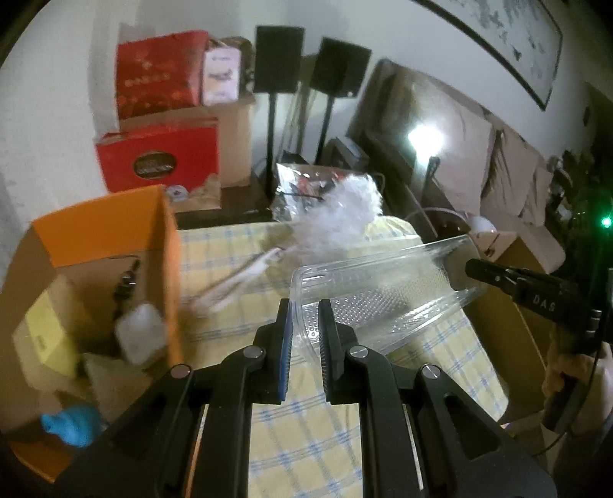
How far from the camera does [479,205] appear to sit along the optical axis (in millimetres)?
941

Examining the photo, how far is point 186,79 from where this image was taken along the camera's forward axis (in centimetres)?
40.1

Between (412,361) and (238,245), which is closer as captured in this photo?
(412,361)

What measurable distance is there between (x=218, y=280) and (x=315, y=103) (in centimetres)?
91.5

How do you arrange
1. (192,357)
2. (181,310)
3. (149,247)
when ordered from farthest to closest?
1. (149,247)
2. (181,310)
3. (192,357)

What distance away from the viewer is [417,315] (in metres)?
0.168

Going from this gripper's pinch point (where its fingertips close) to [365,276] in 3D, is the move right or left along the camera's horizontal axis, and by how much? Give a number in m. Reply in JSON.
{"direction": "right", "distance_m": 0.048}

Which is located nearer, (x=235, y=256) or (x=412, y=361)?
(x=412, y=361)

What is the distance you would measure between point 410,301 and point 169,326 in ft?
0.594

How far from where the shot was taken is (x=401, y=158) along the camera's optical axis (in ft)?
2.293

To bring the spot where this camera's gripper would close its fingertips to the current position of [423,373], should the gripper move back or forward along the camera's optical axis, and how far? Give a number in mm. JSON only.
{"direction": "back", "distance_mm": 71}

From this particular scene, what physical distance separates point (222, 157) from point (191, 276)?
0.450 m

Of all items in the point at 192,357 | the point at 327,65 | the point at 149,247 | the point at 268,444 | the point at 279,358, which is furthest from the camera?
the point at 327,65

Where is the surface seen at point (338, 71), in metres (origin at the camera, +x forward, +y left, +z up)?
(0.637, -0.113, 0.597)

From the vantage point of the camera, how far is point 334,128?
39.85 inches

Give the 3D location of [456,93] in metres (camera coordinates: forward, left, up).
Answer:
(0.773, -0.722, 0.731)

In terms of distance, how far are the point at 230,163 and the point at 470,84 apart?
53.66 inches

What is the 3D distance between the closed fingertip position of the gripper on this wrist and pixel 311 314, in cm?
3.2

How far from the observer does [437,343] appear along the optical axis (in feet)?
0.827

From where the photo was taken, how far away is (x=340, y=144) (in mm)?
979

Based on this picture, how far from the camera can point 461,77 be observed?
825 millimetres

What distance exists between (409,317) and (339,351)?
0.114 m

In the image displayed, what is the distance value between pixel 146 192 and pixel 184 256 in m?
0.099

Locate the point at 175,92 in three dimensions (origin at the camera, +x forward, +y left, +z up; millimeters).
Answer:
(412, 308, 367)

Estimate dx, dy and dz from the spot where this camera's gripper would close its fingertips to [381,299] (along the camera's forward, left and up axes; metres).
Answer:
(0.041, -0.059, -0.006)

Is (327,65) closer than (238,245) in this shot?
No

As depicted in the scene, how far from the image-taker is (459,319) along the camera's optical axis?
282mm
